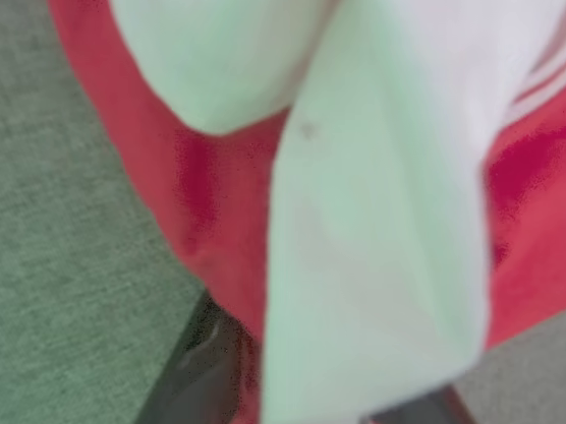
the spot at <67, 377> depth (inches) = 4
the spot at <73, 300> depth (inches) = 4
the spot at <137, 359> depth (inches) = 4
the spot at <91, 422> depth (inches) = 4
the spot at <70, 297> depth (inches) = 4
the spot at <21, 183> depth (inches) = 4
